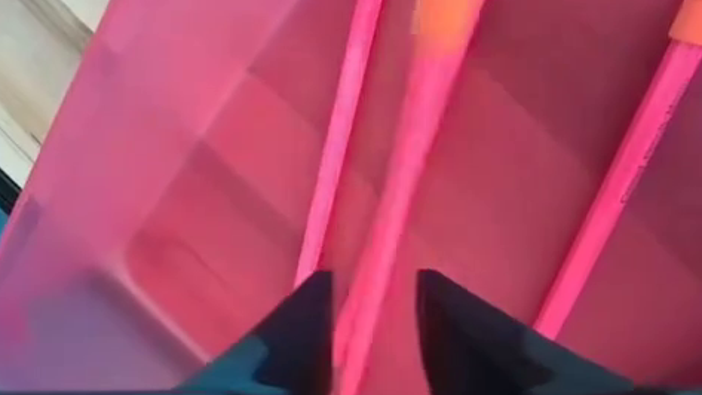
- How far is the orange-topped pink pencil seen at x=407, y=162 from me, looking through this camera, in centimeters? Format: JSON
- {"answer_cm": 15.8}
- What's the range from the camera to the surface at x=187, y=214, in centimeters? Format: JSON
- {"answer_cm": 19.6}
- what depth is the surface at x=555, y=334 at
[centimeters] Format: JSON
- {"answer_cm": 16.4}
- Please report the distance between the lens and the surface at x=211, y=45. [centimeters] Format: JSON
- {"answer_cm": 16.6}
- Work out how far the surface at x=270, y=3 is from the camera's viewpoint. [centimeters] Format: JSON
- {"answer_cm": 15.4}
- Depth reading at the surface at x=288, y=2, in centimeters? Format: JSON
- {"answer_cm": 15.3}
